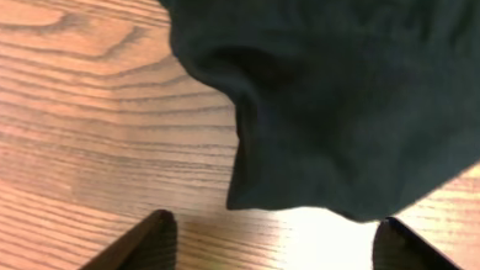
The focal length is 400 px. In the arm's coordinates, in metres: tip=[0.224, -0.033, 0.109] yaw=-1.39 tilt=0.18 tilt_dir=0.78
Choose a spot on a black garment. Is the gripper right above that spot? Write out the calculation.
Black garment: at (409, 5)
Going straight down, the gripper lands at: (299, 87)
Gap right in the picture ≈ 0.050 m
Gap up in the picture ≈ 0.043 m
Picture right, in the arm's axes = (cos(yaw), sin(yaw)) = (cos(-1.39), sin(-1.39)) = (0.180, -0.984)
Picture up, in the arm's axes = (-sin(yaw), cos(yaw)) = (0.984, 0.180)
Move = gap right × picture right + gap up × picture up = 0.050 × (0.180, -0.984) + 0.043 × (0.984, 0.180) = (0.051, -0.041) m
Target = tip + move = (0.224, -0.033) + (0.051, -0.041) = (0.275, -0.074) m
Distance to move = √(0.051² + (-0.041)²) = 0.065 m
Lined up (within 0.02 m)? 0.065 ≥ 0.02, so no
